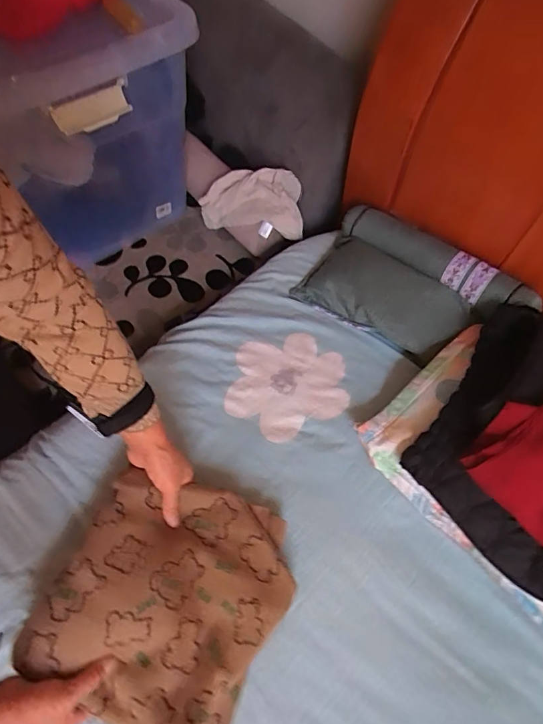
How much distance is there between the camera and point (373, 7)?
2.135 ft

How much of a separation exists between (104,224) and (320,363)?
1.871 ft

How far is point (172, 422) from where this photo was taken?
2.217ft

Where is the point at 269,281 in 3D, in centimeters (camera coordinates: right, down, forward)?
(-0.4, -15.2, 80.4)

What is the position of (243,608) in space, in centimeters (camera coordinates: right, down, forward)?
(-3.5, 30.7, 52.7)

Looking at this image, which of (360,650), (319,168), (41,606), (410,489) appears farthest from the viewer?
(319,168)

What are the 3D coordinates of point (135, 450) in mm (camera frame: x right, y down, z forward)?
(-175, 114, 548)

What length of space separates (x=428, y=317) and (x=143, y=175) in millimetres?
643

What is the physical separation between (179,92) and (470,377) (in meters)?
0.72

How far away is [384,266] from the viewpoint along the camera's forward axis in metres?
0.76

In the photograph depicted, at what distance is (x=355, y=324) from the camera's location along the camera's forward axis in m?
0.75

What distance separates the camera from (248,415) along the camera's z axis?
68.6 centimetres

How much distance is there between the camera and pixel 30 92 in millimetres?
628

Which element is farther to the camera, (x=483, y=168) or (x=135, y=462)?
(x=483, y=168)

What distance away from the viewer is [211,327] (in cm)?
75.8

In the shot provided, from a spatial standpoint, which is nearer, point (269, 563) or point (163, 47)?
point (269, 563)

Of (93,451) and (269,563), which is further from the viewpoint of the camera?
(93,451)

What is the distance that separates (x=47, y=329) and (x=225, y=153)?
0.83 metres

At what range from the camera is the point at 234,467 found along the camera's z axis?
2.113 ft

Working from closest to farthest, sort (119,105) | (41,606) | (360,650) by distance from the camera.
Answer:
(41,606)
(360,650)
(119,105)

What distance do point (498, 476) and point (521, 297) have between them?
0.935ft

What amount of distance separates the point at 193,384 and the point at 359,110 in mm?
571

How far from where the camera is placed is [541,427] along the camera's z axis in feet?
1.66
